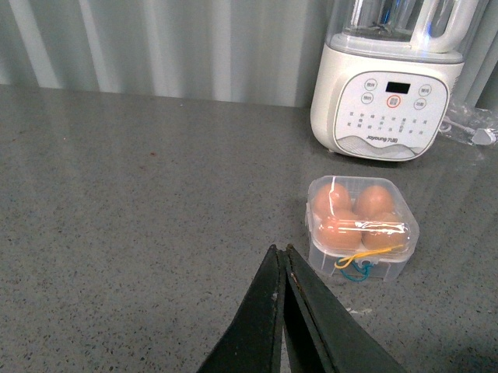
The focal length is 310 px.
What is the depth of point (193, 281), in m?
0.298
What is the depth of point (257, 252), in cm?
33.4
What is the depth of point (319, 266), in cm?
31.2
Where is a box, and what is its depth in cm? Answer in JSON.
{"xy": [360, 217], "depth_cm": 31.3}
